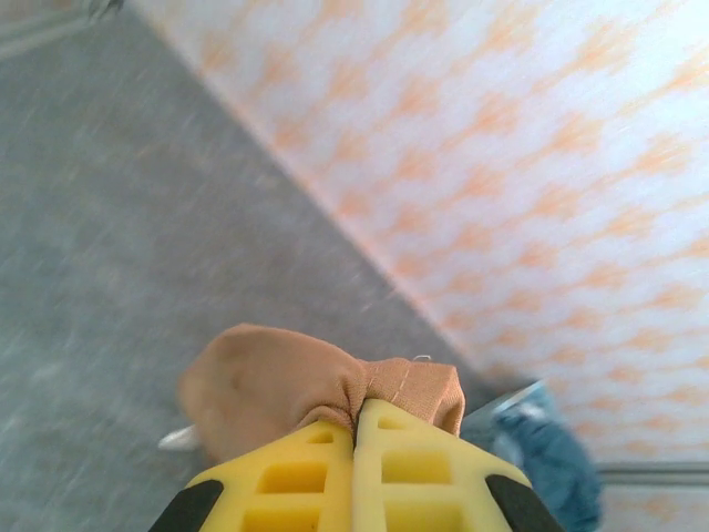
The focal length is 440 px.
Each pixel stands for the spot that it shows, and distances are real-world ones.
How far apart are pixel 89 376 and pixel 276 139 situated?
0.404 metres

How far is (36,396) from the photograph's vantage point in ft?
1.189

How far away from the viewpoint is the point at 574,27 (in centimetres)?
43.1

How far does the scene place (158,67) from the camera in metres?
0.559

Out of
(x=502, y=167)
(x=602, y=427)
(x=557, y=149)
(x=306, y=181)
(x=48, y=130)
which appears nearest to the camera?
(x=48, y=130)

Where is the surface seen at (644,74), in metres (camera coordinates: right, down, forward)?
(0.299, -0.194, 0.436)

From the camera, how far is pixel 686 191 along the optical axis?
19.49 inches

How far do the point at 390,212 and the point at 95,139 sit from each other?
0.393m

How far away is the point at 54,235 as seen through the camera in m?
0.411

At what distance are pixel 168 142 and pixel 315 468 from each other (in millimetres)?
541

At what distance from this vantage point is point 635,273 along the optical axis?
587 mm

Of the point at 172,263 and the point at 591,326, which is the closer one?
the point at 172,263

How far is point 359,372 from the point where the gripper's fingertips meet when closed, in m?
0.012

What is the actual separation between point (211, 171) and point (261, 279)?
155 millimetres

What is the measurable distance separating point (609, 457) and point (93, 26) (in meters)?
1.136

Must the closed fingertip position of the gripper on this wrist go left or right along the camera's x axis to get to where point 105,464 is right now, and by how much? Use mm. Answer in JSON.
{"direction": "left", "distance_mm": 215}

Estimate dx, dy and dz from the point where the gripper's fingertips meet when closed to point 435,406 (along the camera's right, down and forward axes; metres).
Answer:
(0.019, -0.002, 0.008)

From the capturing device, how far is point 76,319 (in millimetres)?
401

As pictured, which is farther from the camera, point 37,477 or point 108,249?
point 108,249

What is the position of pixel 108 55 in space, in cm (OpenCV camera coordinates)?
(-28.7, -25.1, 51.4)

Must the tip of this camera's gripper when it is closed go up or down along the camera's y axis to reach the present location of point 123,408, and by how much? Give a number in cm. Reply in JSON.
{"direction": "down", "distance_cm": 9.7}

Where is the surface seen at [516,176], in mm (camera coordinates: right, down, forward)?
(215, -116, 557)

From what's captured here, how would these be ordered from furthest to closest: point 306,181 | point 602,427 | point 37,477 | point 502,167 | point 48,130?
point 602,427
point 306,181
point 502,167
point 48,130
point 37,477

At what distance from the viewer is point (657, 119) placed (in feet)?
1.501

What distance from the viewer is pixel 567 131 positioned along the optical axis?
49.8 cm

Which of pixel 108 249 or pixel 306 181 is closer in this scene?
pixel 108 249

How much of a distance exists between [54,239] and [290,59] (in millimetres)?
348
